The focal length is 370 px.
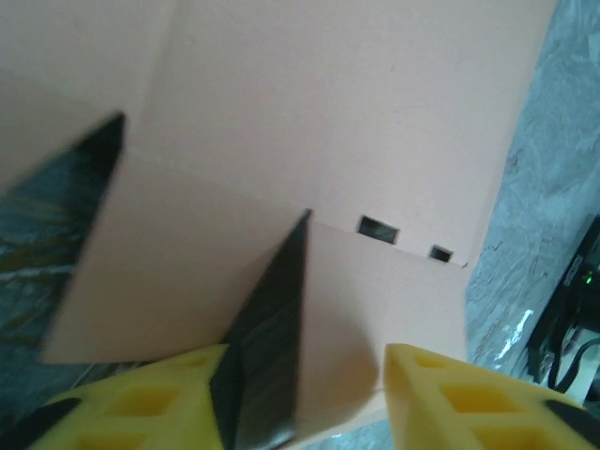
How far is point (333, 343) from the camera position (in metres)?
0.091

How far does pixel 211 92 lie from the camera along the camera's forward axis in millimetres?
76

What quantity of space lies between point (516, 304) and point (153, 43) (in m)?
0.287

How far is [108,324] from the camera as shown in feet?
0.240

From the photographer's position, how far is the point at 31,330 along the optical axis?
0.065 metres

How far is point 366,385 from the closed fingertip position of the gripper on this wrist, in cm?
1.6

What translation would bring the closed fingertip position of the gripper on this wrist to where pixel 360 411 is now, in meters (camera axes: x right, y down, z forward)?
(0.013, 0.012, 0.000)

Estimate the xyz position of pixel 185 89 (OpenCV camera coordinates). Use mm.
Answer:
(-24, -27, 73)

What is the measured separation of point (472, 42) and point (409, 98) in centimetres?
4.7

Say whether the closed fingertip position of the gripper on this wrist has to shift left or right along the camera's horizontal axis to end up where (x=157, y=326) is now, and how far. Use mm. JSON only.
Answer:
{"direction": "left", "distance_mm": 33}

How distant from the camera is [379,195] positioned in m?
0.120

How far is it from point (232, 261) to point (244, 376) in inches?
1.09

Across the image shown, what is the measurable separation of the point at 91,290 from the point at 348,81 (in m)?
0.081

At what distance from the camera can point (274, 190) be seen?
0.092m

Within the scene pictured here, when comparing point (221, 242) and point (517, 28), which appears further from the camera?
point (517, 28)

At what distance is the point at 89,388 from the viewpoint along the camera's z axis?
6.7cm

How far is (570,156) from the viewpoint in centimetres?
27.7

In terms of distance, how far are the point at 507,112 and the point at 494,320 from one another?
136 mm

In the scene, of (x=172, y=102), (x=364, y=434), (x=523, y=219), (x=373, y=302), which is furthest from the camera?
(x=523, y=219)

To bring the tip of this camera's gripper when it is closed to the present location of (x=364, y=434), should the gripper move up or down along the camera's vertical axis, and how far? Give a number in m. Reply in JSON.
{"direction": "down", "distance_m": 0.054}

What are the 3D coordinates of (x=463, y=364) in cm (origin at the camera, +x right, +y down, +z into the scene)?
(3.3, 2.9, 7.6)

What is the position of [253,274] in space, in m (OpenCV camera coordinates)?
(-0.013, 0.012, 0.092)

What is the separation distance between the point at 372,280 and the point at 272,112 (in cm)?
5.7

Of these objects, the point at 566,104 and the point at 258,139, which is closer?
the point at 258,139

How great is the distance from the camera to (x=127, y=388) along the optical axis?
0.221ft

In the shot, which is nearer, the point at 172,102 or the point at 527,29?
the point at 172,102

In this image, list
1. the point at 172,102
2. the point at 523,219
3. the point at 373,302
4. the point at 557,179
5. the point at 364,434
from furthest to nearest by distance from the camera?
the point at 557,179
the point at 523,219
the point at 364,434
the point at 373,302
the point at 172,102
